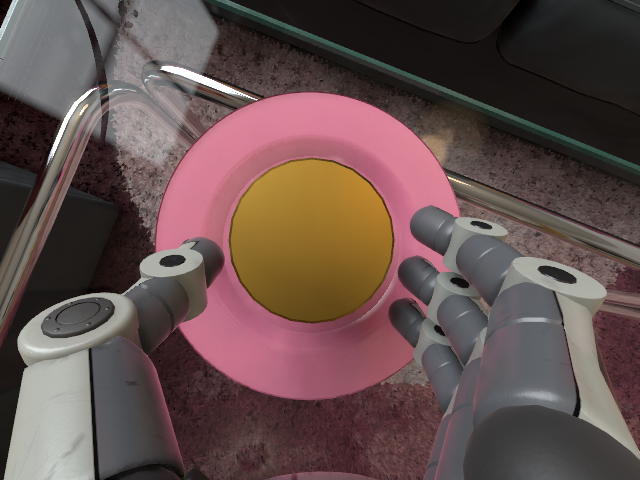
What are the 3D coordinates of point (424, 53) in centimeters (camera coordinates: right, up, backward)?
(21.0, 37.6, -55.3)

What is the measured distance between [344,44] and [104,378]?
726 millimetres

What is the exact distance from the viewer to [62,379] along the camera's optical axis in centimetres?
6.7

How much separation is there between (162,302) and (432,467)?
113 mm

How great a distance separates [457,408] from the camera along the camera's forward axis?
0.083m

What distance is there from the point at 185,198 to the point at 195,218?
1.8 cm

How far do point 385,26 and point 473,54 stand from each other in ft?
0.572

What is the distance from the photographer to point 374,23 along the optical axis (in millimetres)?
530

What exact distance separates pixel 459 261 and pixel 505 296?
0.120ft

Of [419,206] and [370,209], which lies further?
[419,206]

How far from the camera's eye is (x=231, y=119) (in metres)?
0.223

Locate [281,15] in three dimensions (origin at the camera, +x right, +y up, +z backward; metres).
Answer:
(-0.084, 0.489, -0.598)

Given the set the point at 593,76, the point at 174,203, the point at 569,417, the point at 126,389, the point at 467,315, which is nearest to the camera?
the point at 569,417

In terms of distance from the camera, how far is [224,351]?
220mm

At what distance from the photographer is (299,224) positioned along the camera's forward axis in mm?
128

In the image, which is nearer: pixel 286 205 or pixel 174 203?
pixel 286 205

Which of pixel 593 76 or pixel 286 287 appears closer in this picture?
pixel 286 287

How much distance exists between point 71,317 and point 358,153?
0.207m

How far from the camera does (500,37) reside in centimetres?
40.4

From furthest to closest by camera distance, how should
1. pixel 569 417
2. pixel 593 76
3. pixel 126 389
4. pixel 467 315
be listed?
1. pixel 593 76
2. pixel 467 315
3. pixel 126 389
4. pixel 569 417

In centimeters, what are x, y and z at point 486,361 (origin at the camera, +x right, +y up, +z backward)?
(3.7, -2.7, -6.1)

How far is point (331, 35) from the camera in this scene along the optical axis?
600mm

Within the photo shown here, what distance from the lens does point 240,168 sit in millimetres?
227
